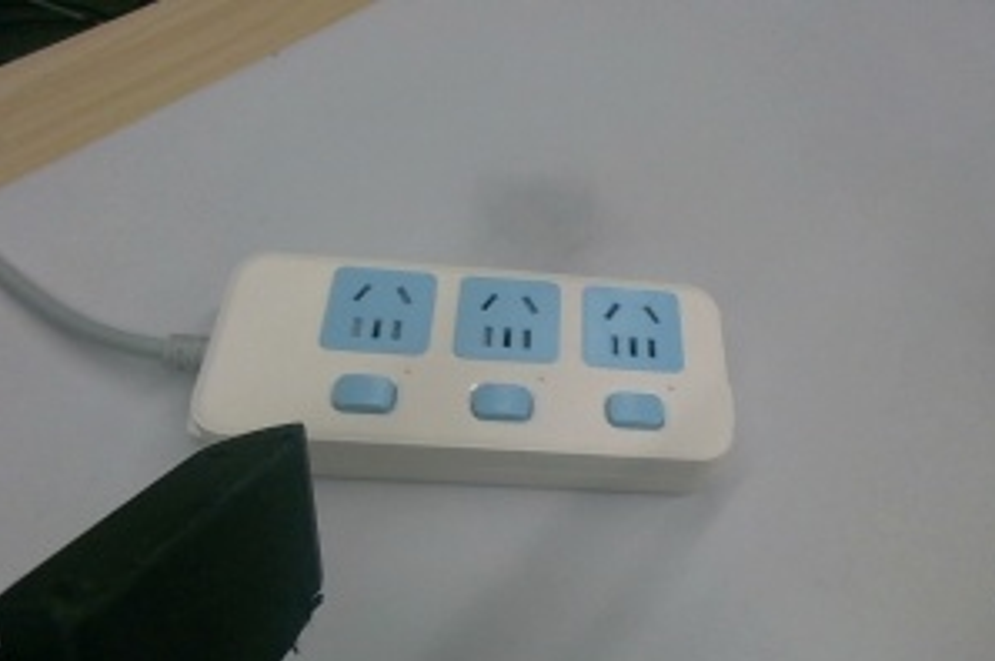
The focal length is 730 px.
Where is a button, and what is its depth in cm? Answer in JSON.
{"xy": [636, 408], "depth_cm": 23.1}
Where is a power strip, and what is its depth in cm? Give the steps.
Pixel: (459, 375)
Endpoints: (208, 357), (728, 396)
Size in pixels = √((728 - 208)² + (396 - 357)²) = 521 px
True size ≈ 16.4 cm
Distance from the camera = focal length × true size / size in pixels = 730 × 16.4 / 521 = 23.0 cm
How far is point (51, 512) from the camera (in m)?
0.221
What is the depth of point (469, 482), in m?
0.239
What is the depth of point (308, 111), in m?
0.322
